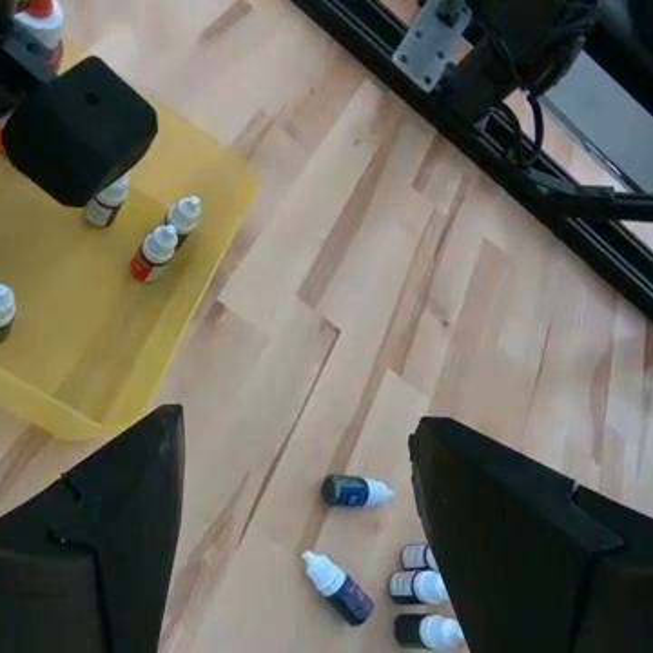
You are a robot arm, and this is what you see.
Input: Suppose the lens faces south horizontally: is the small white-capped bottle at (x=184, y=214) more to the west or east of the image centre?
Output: East
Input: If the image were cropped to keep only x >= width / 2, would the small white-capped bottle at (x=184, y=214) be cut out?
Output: Yes
